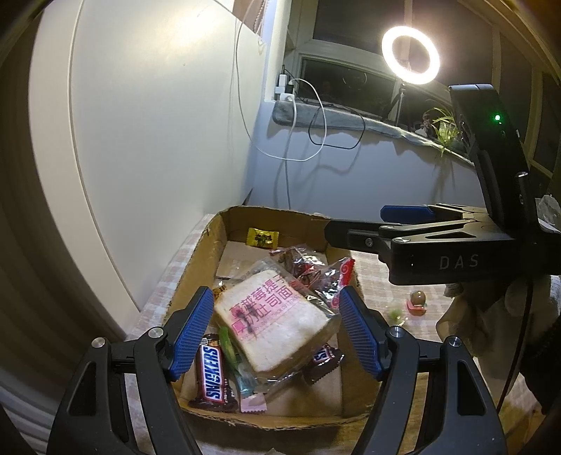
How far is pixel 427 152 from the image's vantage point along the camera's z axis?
0.550 meters

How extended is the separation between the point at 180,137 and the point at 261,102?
1.409 feet

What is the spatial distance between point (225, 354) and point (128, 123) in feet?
0.707

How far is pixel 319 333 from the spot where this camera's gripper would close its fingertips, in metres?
0.062

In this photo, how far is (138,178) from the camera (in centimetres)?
17.6

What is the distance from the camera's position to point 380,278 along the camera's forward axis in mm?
284

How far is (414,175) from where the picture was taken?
607 mm

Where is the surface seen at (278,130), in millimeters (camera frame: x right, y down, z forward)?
(5, -309, 607)

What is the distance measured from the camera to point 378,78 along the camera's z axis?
37.86 inches

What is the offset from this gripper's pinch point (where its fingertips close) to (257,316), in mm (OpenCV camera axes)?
(-16, 36, 41)

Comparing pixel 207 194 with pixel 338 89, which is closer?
pixel 207 194

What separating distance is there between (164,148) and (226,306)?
0.182 m

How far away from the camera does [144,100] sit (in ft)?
0.485

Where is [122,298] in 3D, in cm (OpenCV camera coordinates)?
(-15.4, 6.6, 16.8)

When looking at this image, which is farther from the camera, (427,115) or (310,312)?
(427,115)

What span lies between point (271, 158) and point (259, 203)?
17.5 centimetres

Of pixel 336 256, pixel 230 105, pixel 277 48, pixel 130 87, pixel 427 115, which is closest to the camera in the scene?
pixel 130 87

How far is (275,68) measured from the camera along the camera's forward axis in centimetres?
57.9

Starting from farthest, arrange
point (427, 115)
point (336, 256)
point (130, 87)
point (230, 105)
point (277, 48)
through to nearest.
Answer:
1. point (427, 115)
2. point (277, 48)
3. point (230, 105)
4. point (336, 256)
5. point (130, 87)

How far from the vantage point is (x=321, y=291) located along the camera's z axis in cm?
18.7

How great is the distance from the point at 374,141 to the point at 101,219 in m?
0.681

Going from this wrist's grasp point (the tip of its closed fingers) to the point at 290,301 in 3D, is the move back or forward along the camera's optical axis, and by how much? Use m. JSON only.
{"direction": "forward", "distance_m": 0.048}

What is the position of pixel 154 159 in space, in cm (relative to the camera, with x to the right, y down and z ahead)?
(-12.9, -7.7, 19.3)

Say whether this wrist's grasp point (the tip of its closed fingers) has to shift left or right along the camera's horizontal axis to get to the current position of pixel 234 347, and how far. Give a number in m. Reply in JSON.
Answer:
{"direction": "left", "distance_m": 0.034}

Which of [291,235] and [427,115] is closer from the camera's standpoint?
[291,235]

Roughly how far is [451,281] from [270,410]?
0.166 meters

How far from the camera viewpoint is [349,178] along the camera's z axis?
2.180 feet
